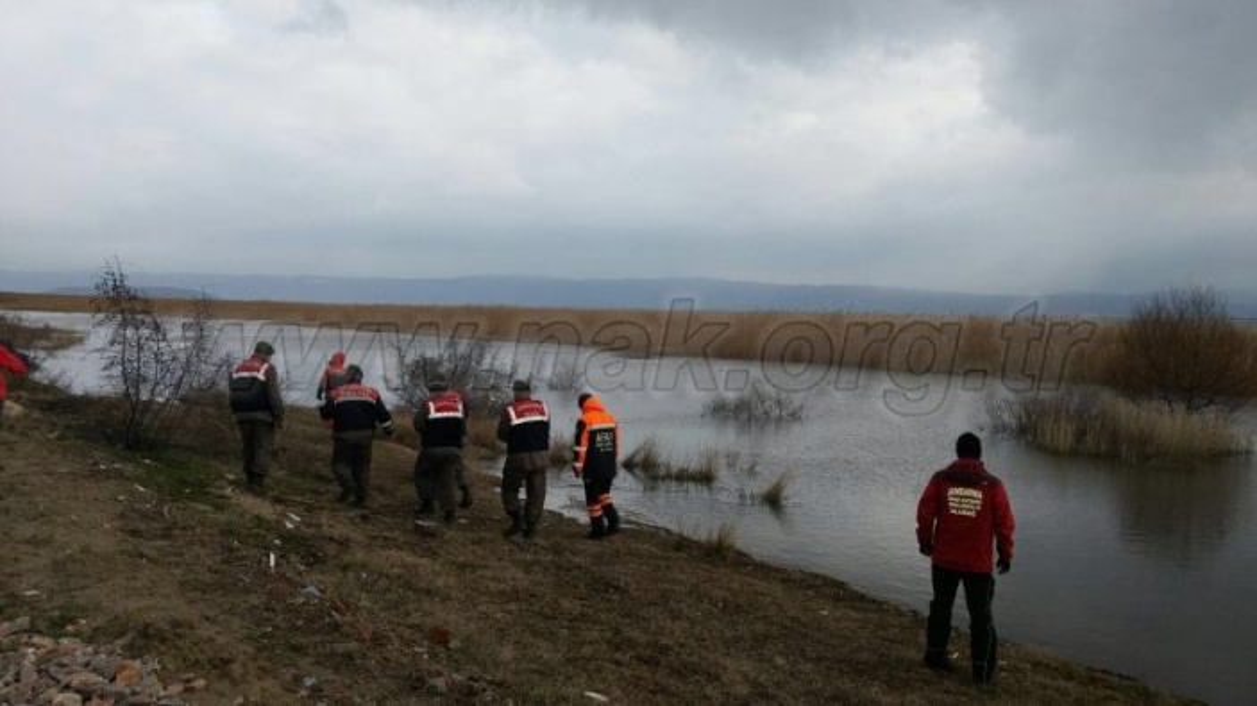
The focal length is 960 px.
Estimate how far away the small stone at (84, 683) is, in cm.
480.9
